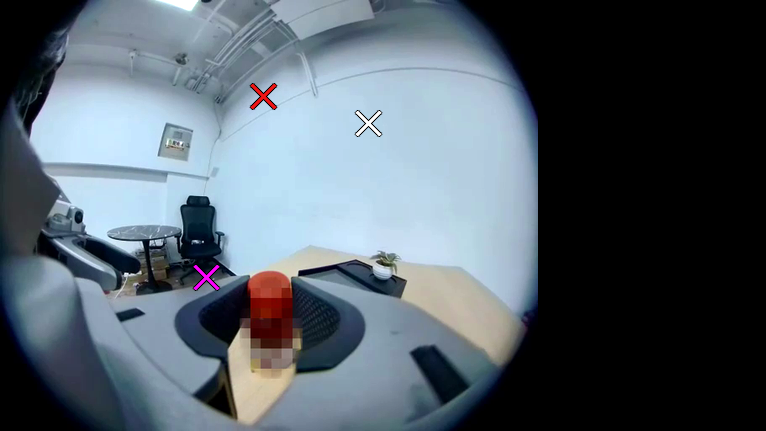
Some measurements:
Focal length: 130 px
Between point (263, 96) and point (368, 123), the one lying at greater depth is point (263, 96).
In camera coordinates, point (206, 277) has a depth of 145 cm.
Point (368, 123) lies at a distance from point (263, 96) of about 136 cm.
